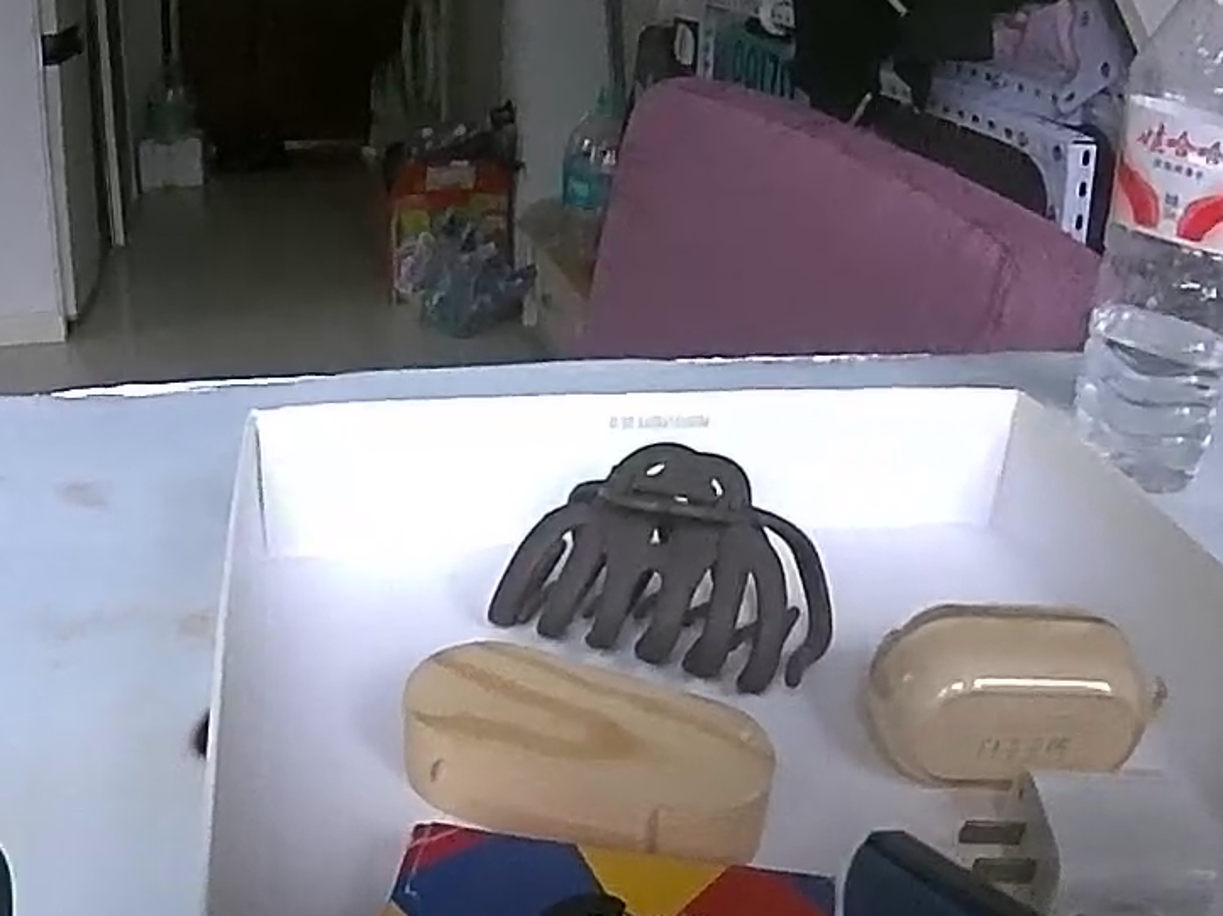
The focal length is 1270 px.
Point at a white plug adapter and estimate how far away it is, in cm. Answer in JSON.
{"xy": [1108, 827], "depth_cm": 24.5}
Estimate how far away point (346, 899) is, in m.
0.27
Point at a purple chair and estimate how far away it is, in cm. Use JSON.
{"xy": [820, 253], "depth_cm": 92.9}
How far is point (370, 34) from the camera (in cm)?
415.5
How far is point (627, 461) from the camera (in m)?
0.35
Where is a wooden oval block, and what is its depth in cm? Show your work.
Location: (586, 752)
Edges: (403, 713), (770, 801)
Size in pixels = √((770 − 403)² + (801 − 713)²) = 377 px
Physical size ≈ 8.7 cm
Distance from the camera = focal length × physical size / size in pixels = 1270 × 8.7 / 377 = 29.3 cm
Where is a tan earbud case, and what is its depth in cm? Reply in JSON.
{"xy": [1008, 693], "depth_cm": 27.9}
